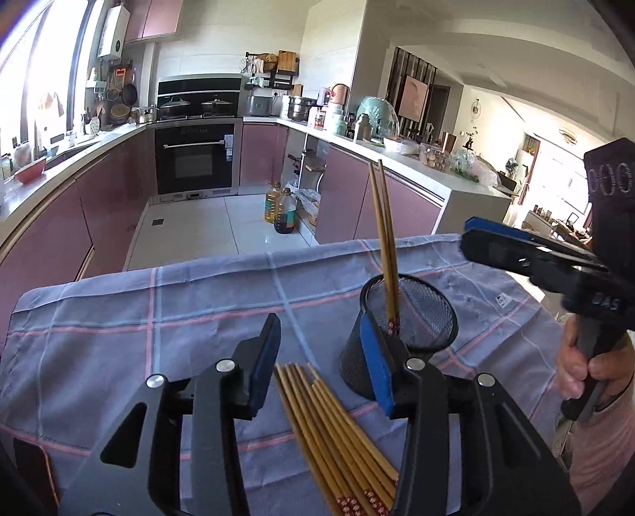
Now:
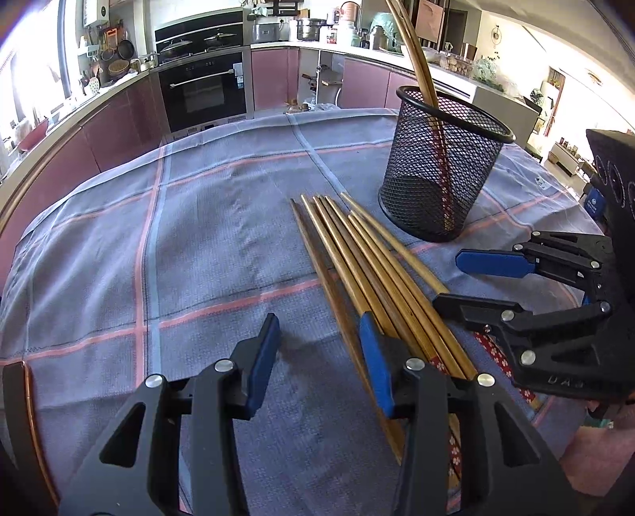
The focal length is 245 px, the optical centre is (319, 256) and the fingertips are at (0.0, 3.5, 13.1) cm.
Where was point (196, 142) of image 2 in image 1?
[184, 276]
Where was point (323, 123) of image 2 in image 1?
[299, 266]
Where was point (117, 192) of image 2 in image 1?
[113, 314]
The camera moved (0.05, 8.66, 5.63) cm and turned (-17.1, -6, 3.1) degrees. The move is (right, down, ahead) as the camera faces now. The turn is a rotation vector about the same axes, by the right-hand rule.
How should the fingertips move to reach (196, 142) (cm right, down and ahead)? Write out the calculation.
Same point in image 1: (184, 276)
Lens distortion: too large to triangulate
Depth ≈ 24.9 cm
Right of the camera ≈ -15.1 cm
Down from the camera ≈ -14.0 cm
Offset = (right, down, depth) - fingertips = (-15.1, -14.0, 24.9) - (0.0, 3.5, 13.1) = (-15.1, -17.5, 11.8) cm
Between the fingers? no
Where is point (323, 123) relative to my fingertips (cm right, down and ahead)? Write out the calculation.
Same point in image 1: (299, 266)
Lens distortion: too large to triangulate
Depth ≈ 28.9 cm
Right of the camera ≈ 0.5 cm
Down from the camera ≈ -17.5 cm
Offset = (right, down, depth) - fingertips = (0.5, -17.5, 28.9) - (0.0, 3.5, 13.1) = (0.5, -21.0, 15.8) cm
Between the fingers? no
